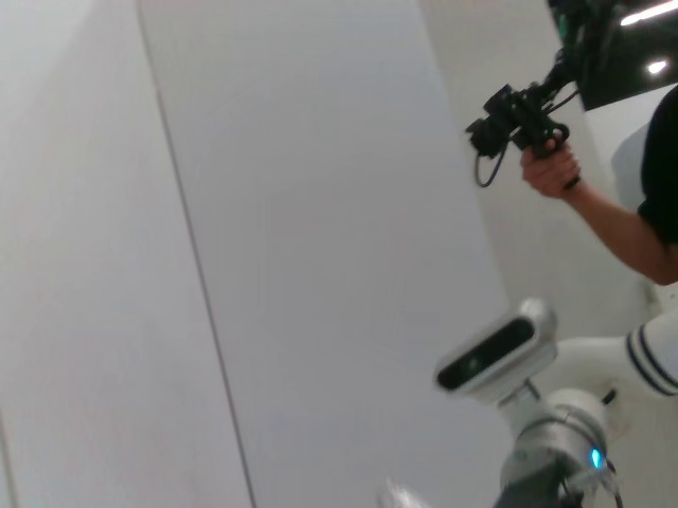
point (613, 325) z-depth = 1638 mm.
3D distance between point (345, 156) and point (613, 325) = 1097 mm.
lens-to-point (461, 75) distance = 1712 mm.
point (345, 156) range from camera = 841 mm.
